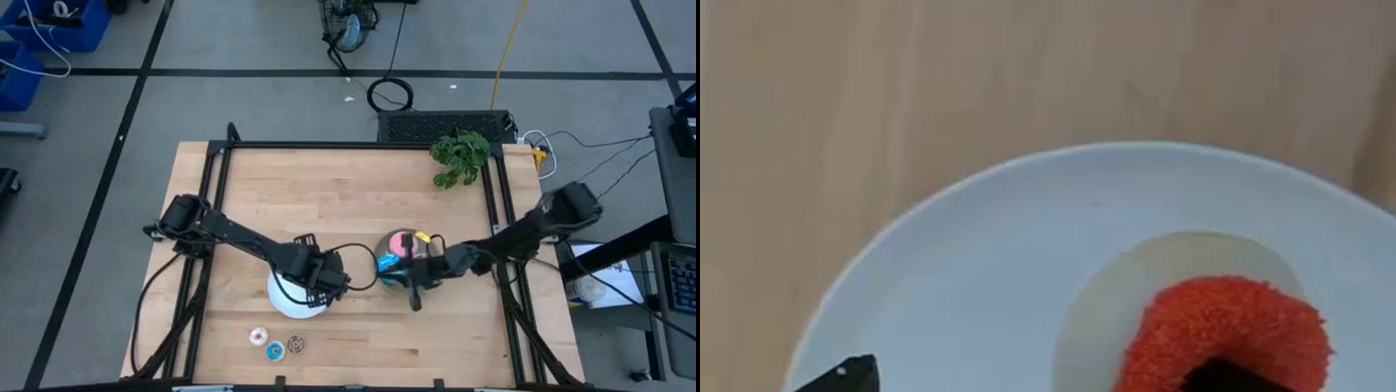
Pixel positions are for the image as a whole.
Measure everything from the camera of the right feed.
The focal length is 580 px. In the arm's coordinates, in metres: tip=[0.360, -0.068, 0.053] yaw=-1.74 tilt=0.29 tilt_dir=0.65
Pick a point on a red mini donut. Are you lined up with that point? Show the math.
Red mini donut: pixel (1187, 326)
Spot straight below the gripper: (1045, 306)
Gap right in the image: about 0.029 m
Gap up in the image: about 0.011 m (measured in the arm's xy plane; from this camera angle, the point appears below the landing spot)
Image right, in the arm's axes = (cos(yaw), sin(yaw)) = (cos(-1.74), sin(-1.74)) = (-0.168, -0.986)
Image up, in the arm's axes = (-sin(yaw), cos(yaw)) = (0.986, -0.168)
Move = gap right * image right + gap up * image up = 0.029 * (-0.168, -0.986) + 0.011 * (0.986, -0.168) = (0.006, -0.030) m
Goal = tip + move = (0.360, -0.068) + (0.006, -0.030) = (0.366, -0.098) m
Length of the move = sqrt(0.006^2 + (-0.030)^2) = 0.031 m
Lined up (within 0.02 m)? 0.031 >= 0.02, so no
